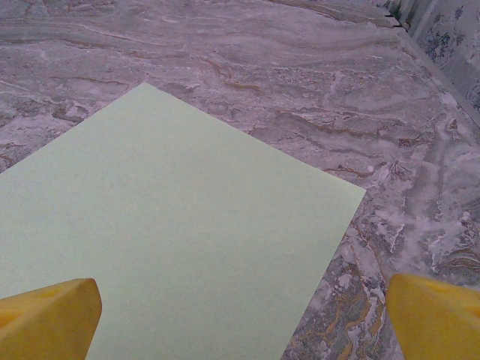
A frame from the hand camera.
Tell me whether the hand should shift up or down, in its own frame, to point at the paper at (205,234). Down.
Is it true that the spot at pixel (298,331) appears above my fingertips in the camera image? No.
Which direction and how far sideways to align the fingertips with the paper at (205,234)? Left by 2.1 cm.
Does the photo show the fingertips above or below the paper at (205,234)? Below.
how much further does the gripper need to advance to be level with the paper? About 6.8 cm.
